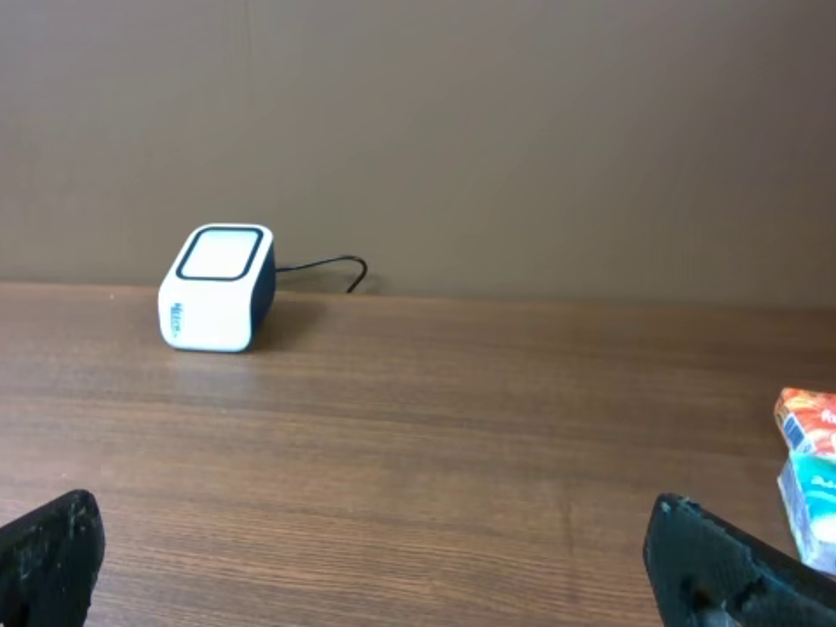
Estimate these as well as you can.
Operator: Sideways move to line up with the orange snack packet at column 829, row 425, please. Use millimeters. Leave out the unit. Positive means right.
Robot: +295
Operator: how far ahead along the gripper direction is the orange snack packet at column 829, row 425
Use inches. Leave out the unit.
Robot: 9
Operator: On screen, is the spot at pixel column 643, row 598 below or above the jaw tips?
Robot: below
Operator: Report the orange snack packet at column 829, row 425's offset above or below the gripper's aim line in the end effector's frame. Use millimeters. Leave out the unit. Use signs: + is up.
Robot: -147
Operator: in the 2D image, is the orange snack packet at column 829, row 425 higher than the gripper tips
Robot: yes
